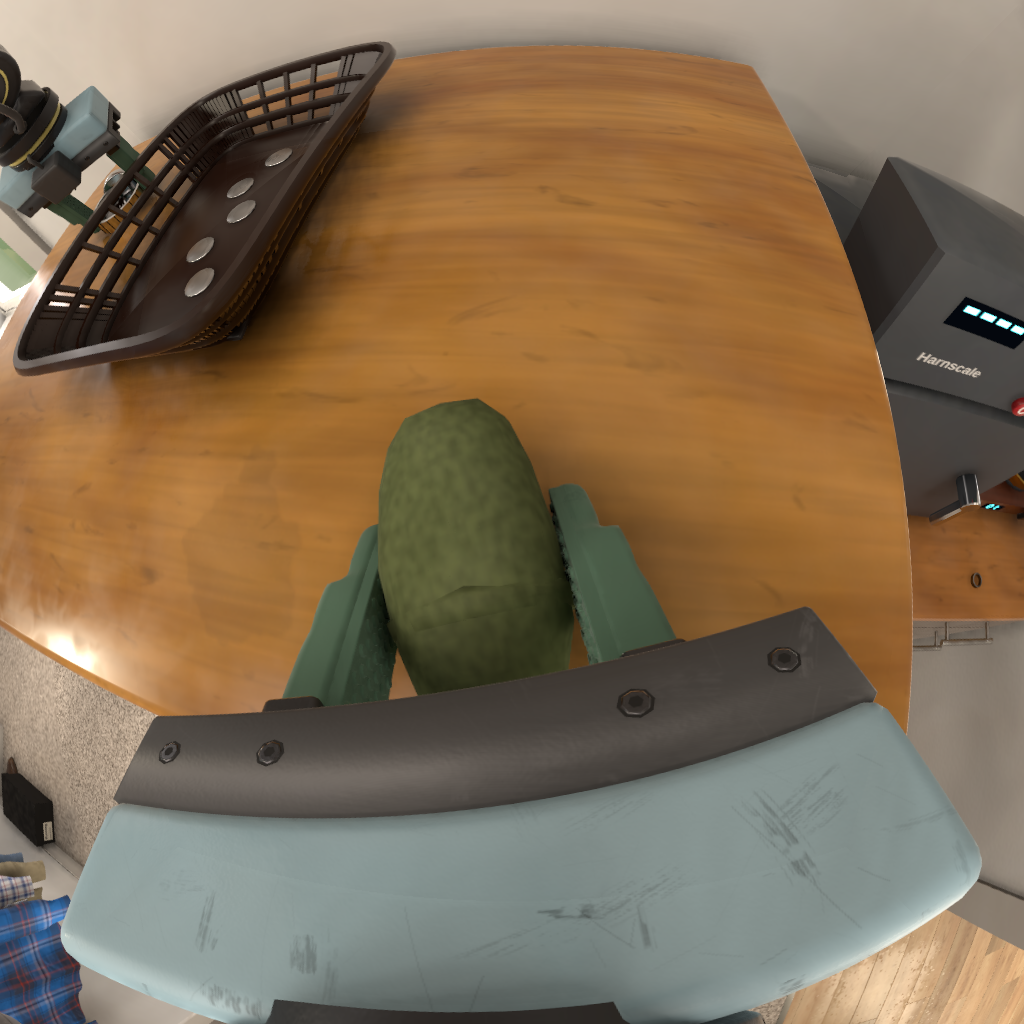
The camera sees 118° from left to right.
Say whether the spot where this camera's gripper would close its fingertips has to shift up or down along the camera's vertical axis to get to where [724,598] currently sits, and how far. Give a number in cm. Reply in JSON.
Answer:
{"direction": "down", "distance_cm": 2.5}

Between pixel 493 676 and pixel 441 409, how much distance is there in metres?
0.07

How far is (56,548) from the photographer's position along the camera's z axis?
0.685 ft

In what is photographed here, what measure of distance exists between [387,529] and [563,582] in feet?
0.14

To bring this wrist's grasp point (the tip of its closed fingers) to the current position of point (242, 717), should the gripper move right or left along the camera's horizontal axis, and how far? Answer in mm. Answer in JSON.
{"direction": "left", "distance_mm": 31}

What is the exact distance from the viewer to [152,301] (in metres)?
0.25

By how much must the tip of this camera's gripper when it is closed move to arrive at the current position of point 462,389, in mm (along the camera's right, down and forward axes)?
(-10, -58, 52)

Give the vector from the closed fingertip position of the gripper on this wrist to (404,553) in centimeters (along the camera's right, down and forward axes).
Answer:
(-1.3, 0.3, -4.3)

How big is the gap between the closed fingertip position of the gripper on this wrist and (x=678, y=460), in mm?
87

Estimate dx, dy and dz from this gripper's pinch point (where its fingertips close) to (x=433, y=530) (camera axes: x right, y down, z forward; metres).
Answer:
(-0.006, -0.002, -0.043)

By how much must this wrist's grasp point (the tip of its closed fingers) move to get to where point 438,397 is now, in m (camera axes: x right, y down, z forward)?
(-0.020, -0.055, 0.052)

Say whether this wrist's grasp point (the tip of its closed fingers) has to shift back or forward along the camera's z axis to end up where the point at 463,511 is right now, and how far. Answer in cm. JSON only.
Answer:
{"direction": "back", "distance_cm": 4.2}

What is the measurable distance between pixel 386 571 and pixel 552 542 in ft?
0.13

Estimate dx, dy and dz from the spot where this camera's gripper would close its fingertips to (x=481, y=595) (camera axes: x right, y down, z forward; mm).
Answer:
(5, 11, -51)

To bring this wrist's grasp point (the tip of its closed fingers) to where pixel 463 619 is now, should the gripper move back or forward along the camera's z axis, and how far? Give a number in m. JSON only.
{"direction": "back", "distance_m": 0.051}

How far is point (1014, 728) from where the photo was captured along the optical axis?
1.670 ft

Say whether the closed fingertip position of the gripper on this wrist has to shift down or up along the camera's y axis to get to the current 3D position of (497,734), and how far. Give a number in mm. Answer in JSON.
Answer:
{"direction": "down", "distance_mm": 21}

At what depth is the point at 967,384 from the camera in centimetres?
26.6

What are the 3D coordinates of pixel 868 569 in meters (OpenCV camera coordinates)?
(0.144, 0.023, 0.163)

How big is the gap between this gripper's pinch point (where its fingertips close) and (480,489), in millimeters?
42
